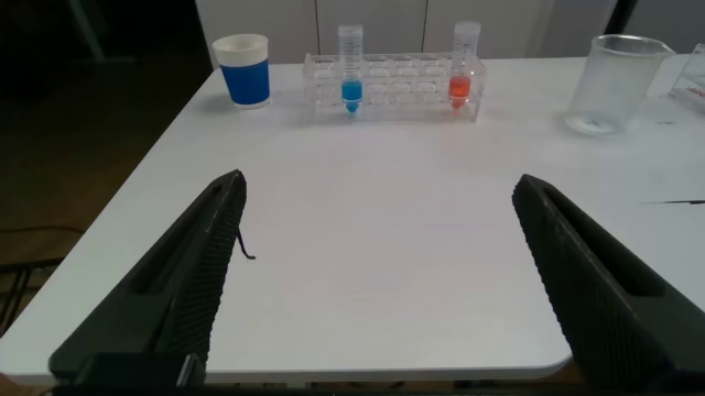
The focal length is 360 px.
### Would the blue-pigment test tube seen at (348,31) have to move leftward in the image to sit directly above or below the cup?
yes

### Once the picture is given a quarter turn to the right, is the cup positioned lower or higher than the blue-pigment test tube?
higher

